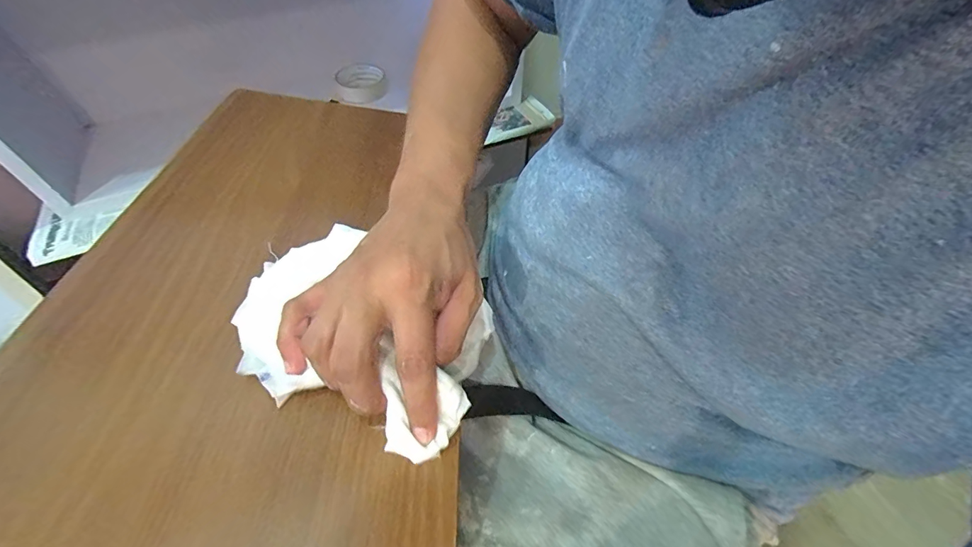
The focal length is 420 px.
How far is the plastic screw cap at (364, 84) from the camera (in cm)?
71.6
